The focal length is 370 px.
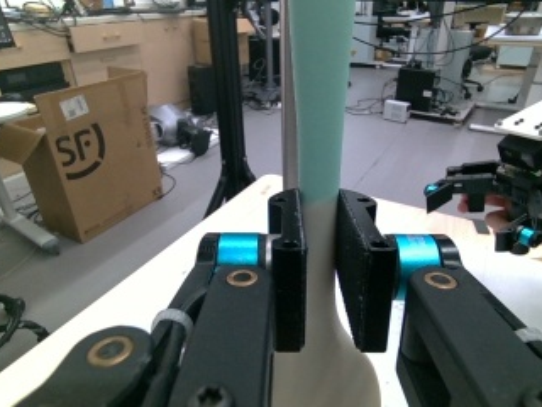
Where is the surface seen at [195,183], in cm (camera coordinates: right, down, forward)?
(-44.9, -11.7, 222.5)

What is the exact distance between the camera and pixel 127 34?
2.79 meters

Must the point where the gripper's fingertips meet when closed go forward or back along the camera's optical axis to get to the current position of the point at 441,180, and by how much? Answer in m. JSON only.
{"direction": "forward", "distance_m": 0.302}

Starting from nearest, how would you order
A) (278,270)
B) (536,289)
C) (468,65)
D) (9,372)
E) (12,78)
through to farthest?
(278,270) → (9,372) → (536,289) → (12,78) → (468,65)

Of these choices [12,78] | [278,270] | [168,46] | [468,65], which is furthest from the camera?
[468,65]

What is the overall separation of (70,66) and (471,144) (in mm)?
2889

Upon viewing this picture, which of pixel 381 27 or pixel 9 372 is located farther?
pixel 381 27

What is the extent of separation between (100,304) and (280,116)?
10.163ft

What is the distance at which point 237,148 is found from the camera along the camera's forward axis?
149.8 cm

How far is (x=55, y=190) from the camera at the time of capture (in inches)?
63.59

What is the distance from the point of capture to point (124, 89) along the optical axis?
1.70 metres

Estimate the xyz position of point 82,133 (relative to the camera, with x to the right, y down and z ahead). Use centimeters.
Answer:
(-79.6, -29.7, 157.4)

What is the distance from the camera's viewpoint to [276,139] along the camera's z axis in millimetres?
2910

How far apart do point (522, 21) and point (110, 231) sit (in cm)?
330.5

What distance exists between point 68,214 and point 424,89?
2.81 metres

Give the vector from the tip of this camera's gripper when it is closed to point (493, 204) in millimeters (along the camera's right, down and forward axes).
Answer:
(244, -7, 301)

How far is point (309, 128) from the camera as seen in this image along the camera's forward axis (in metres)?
0.09

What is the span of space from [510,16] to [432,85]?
904 millimetres

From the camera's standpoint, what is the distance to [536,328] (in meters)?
0.44

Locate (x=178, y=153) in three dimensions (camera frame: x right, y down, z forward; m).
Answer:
(-0.627, -0.342, 2.534)

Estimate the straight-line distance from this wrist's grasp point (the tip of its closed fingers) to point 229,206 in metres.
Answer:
0.62

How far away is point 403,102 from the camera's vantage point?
3.12 m

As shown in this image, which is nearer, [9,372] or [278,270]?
[278,270]

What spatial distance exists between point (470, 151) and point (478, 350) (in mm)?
2905

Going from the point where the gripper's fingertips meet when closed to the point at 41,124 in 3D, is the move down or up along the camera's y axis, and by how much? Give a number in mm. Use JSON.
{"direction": "up", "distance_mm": 336}

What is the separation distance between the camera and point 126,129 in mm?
1764

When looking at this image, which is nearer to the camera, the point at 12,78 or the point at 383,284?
the point at 383,284
